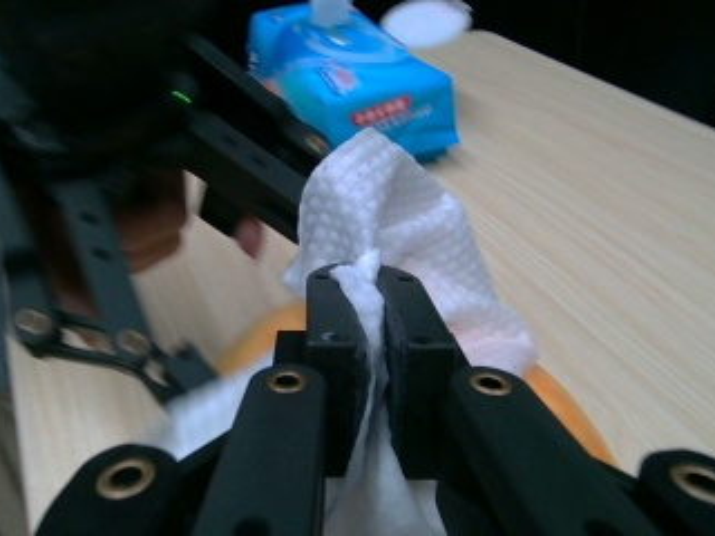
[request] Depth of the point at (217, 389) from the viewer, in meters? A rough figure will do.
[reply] It's about 0.10 meters away.
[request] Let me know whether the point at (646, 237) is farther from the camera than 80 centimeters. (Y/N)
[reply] N
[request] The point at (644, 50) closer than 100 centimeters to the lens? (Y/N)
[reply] N
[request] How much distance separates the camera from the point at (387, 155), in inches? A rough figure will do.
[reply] Roughly 5 inches.
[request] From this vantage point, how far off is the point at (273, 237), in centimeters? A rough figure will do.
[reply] I'd say 32 centimeters.
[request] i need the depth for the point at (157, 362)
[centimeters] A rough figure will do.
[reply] I'd estimate 11 centimeters.
